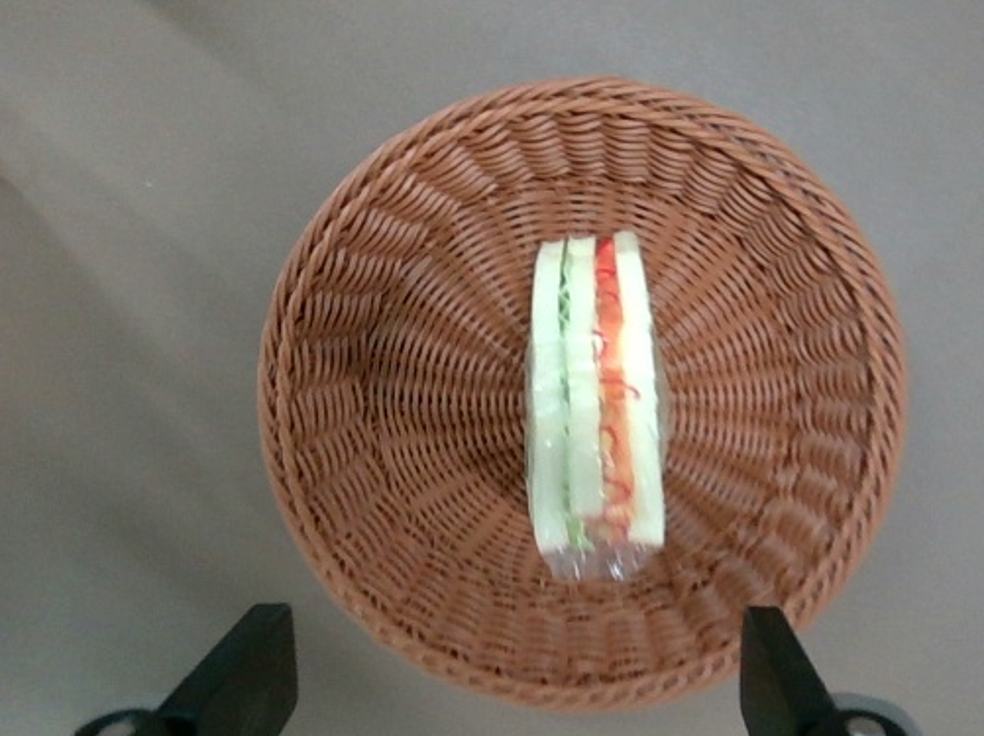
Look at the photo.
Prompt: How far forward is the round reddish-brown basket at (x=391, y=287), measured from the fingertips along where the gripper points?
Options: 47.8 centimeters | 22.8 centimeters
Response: 22.8 centimeters

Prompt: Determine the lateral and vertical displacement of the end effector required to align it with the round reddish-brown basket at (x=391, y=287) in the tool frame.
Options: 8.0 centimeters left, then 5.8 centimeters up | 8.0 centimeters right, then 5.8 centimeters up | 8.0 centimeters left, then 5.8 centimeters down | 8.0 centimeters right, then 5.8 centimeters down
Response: 8.0 centimeters left, then 5.8 centimeters up

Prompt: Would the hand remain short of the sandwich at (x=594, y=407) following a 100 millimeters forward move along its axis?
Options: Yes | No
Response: Yes

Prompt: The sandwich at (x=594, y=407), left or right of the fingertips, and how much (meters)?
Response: 0.018 meters right.

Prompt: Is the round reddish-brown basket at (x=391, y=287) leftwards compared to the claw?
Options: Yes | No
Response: Yes

